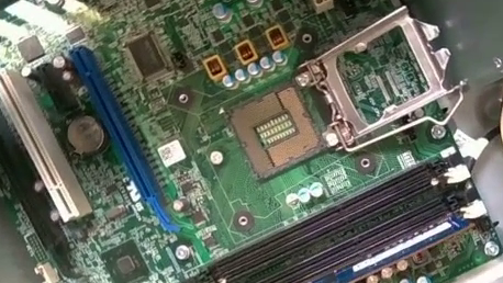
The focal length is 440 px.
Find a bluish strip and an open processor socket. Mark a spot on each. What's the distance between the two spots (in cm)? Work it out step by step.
Bluish strip: pixel (349, 270), depth ≈ 22.1 cm
Open processor socket: pixel (278, 128), depth ≈ 23.7 cm
Difference across the image ≈ 8.3 cm
Depth difference = 23.7 - 22.1 = 1.6 cm
Straight-line distance = √(difference across the image² + depth difference²) = √(8.3² + 1.6²) = 8.5 cm
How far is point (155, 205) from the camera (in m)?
0.229
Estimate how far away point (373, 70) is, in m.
0.235
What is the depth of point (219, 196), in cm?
24.1
